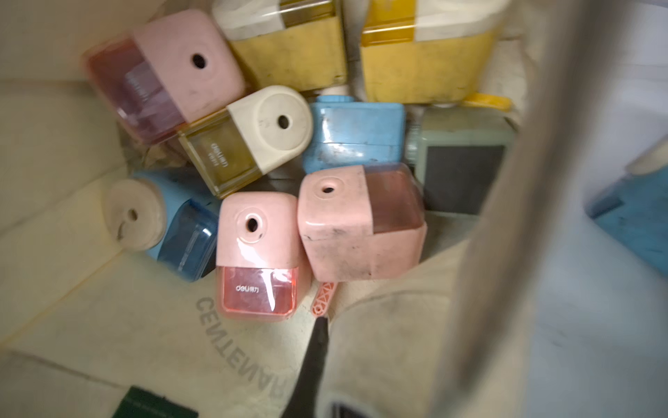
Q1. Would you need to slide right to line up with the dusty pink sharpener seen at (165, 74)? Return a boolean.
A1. False

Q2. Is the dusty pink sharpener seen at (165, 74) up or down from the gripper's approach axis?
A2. It's up in the gripper's frame.

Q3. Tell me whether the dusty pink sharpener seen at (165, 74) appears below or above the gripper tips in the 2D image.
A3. The dusty pink sharpener seen at (165, 74) appears above the gripper tips in the 2D image.

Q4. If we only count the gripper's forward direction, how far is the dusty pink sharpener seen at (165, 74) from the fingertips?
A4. Looks like 0.081 metres.

